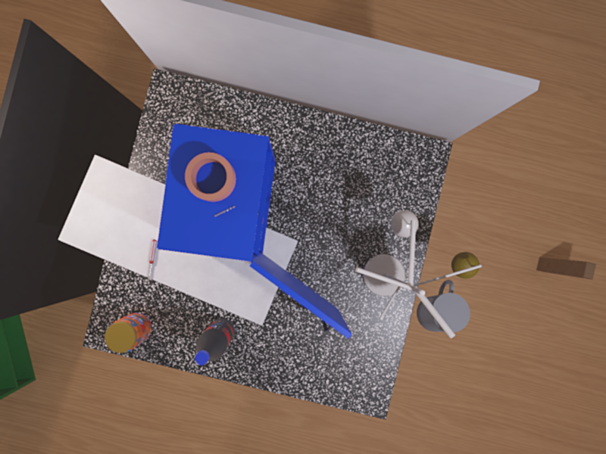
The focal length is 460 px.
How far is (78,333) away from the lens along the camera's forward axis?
225.8cm

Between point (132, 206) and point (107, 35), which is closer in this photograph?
point (132, 206)

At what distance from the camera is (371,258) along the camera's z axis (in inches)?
54.22

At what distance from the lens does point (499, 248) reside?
229.6 cm

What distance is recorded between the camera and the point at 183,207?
102.2 centimetres

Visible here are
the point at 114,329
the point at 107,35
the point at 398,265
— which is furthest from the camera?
the point at 107,35

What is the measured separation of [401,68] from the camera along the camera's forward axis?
98.9 centimetres

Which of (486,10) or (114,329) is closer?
(114,329)

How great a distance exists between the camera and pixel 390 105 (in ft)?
4.098

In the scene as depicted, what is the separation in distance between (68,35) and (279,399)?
2069 mm

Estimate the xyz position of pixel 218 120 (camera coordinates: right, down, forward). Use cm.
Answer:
(-25.2, -31.8, 138.0)

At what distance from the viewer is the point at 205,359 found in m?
1.070

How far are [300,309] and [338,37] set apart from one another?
775 millimetres

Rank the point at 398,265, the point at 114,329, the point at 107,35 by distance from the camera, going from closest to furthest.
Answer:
the point at 114,329 → the point at 398,265 → the point at 107,35

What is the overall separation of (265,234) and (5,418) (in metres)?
1.834

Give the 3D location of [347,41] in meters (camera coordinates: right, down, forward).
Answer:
(0.089, -0.373, 0.928)

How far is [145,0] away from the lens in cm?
96.5

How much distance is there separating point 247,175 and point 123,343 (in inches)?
23.33

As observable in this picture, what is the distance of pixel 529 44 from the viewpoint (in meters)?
2.314

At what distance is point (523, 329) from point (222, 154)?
6.290 feet

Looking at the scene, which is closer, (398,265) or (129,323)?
(129,323)

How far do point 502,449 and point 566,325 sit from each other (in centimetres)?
69.0

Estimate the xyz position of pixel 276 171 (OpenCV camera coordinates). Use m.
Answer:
(-0.080, -0.166, 1.381)
